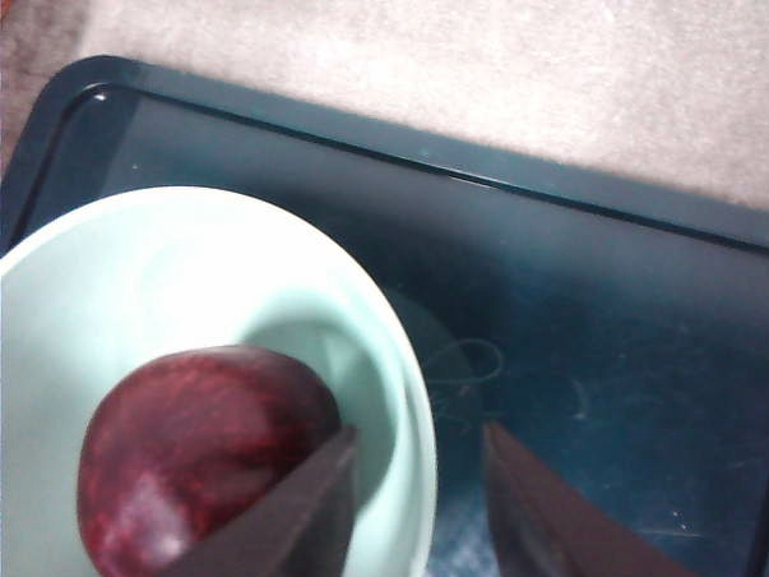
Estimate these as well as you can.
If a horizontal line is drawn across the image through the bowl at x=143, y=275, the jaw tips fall below it.
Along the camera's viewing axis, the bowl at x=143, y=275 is 0.150 meters out.
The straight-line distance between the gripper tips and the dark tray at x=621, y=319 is 0.071 meters.
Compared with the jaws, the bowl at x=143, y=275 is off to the left.
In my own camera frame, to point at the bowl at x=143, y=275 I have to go up.
